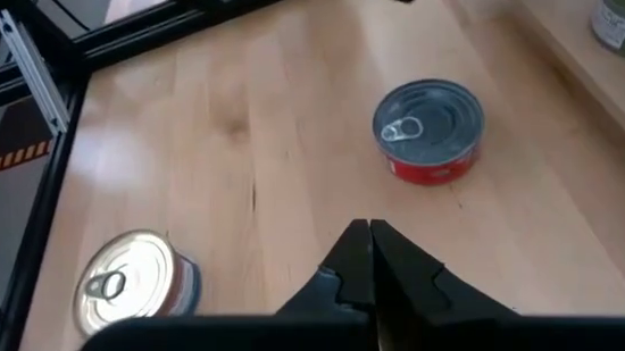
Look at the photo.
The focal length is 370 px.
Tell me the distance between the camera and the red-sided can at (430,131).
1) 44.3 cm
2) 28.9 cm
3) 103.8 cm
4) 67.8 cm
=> 2
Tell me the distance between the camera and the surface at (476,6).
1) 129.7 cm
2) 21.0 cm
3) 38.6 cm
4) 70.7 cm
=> 3
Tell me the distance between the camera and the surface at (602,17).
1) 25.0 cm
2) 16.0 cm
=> 1
